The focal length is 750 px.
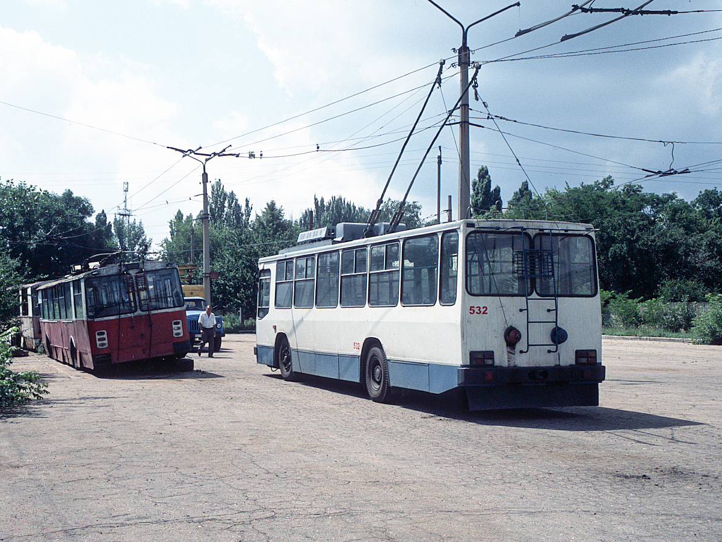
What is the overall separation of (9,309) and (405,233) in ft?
67.0

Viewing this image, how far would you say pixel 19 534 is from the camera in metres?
5.17

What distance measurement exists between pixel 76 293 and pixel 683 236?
46.4 meters

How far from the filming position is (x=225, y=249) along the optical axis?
185 feet

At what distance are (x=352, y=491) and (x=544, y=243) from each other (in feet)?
18.9

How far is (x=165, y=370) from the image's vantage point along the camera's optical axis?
2052 centimetres

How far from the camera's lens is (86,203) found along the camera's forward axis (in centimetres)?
6396

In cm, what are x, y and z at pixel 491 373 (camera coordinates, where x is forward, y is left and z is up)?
(1019, -175, -137)

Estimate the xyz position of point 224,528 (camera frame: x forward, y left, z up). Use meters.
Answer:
(5.27, 0.96, -1.81)

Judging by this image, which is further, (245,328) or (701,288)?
(245,328)

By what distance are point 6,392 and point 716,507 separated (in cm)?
1053

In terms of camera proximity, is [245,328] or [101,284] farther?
[245,328]

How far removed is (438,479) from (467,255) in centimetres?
426

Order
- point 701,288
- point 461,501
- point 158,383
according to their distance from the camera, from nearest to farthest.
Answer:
point 461,501, point 158,383, point 701,288

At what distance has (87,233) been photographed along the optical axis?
62.4 meters

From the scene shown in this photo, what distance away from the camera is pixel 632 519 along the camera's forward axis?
17.9 ft

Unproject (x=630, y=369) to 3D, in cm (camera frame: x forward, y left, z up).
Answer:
(1962, -697, -254)

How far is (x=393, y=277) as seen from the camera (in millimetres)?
12240

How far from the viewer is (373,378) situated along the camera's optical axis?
13.0m

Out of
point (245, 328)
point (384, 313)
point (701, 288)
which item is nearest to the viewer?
point (384, 313)

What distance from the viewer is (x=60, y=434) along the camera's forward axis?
9.47 meters

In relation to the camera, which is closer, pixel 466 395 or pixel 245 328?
pixel 466 395

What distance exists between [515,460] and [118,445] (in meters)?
4.44
